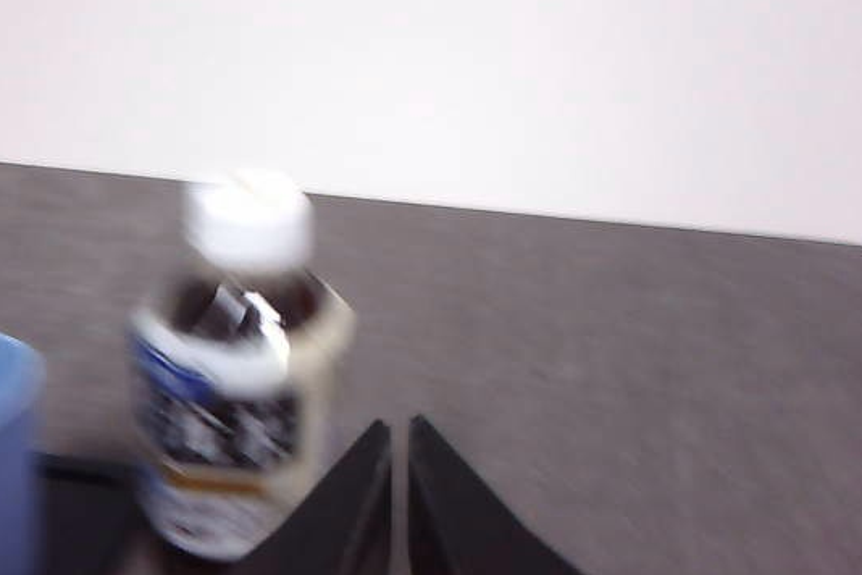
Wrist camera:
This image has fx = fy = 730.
### Any idea how wide the dark tea bottle is? [millimeters]
Around 58 mm, I'd say.

### Let me know the length of the dark tea bottle. [millimeters]
Roughly 115 mm at its longest.

